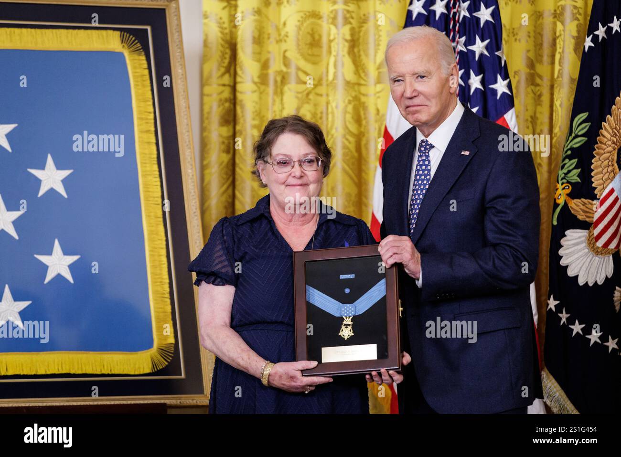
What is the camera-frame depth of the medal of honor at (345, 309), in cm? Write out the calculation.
Edge pixels: (306, 293), (386, 293)
True size parallel to the image plane: about 25.9 cm
Size in the image = 386 - 306 = 80 px
Focal length: about 690 px
Distance = focal length * true size / size in the image = 690 * 25.9 / 80 = 223.4 cm
